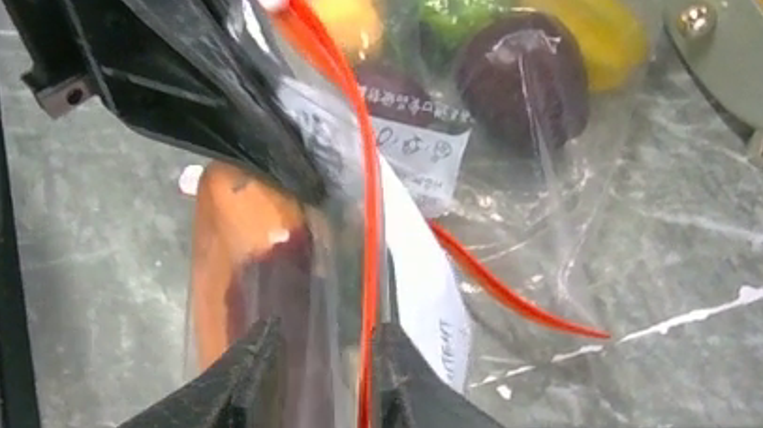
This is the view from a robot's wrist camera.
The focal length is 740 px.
<question>Is the yellow fruit at (611, 32) located on the left relative to the gripper in this image? Yes or no?</question>
<answer>no</answer>
<question>Distance from the jaw tips to the yellow fruit at (611, 32) along the approach axis? [centimetres]</question>
<answer>Roughly 31.0 centimetres.</answer>
